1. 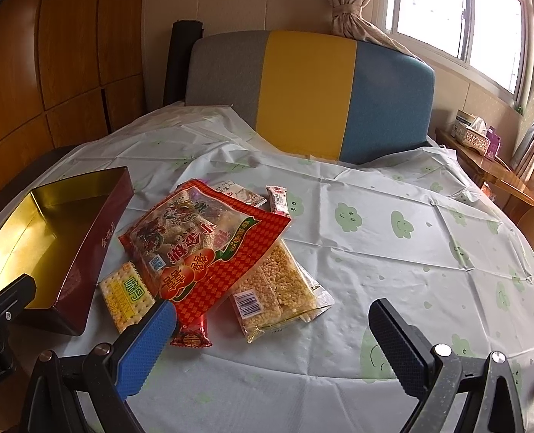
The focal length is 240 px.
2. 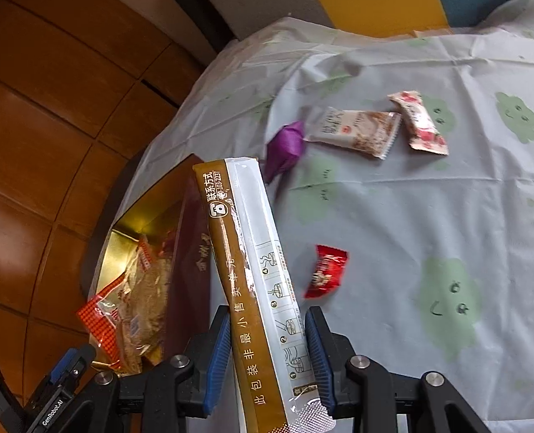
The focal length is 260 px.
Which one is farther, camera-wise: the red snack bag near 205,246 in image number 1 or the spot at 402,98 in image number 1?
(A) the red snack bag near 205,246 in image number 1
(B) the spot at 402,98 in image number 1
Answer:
B
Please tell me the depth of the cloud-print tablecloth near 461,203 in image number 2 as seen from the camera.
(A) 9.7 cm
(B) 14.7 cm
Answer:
B
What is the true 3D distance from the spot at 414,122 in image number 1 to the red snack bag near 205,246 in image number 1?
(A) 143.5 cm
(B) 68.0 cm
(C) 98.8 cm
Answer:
C
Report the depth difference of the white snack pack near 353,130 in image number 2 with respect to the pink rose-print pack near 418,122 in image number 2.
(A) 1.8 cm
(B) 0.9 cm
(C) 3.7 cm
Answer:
C
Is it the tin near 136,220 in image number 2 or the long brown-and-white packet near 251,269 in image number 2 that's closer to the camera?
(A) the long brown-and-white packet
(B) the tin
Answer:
A
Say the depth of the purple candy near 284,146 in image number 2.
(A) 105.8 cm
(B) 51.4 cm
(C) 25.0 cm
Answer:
C
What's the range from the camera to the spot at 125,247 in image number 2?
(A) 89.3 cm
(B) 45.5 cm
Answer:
B
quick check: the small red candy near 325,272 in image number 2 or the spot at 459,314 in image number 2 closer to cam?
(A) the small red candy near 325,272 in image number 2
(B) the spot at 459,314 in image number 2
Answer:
B
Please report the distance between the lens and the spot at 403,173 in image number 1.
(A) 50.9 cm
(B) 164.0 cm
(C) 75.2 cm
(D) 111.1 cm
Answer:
C
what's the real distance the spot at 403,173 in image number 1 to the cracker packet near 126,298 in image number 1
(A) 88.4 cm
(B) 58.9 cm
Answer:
A
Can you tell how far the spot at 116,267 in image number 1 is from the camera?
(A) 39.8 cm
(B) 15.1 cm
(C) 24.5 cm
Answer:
C
